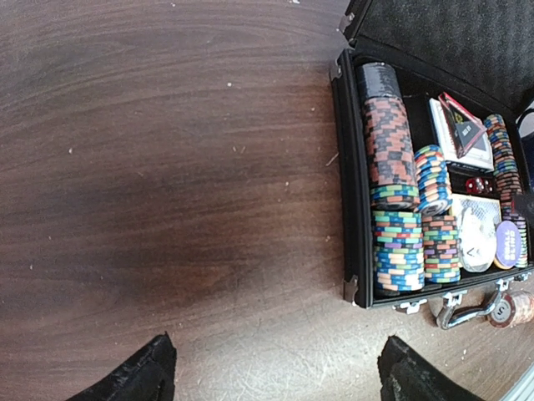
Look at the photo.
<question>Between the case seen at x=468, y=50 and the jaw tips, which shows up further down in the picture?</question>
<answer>the jaw tips</answer>
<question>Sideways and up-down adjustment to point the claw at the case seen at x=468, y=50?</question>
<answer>19.9 cm right, 14.9 cm up</answer>
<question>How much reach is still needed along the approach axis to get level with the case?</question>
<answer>20.0 cm</answer>
